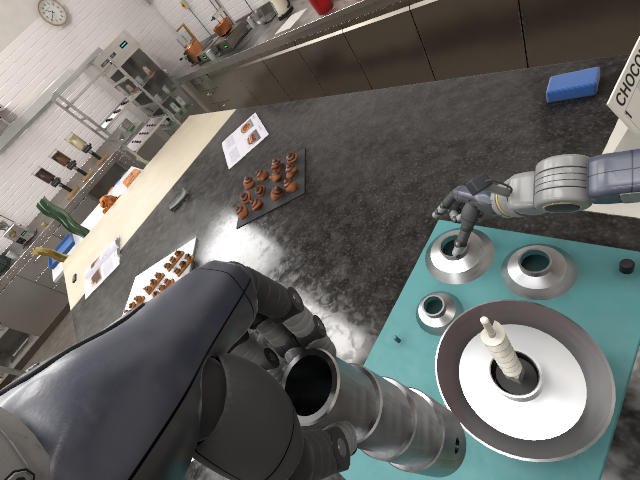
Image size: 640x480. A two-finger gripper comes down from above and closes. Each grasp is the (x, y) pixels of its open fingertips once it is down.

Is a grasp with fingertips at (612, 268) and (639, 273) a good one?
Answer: Yes

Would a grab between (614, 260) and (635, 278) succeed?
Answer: Yes

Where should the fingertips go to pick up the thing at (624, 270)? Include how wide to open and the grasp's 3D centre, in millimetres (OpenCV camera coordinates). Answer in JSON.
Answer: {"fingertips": [[626, 284], [628, 253]], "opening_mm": 61, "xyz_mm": [518, 49, 540]}

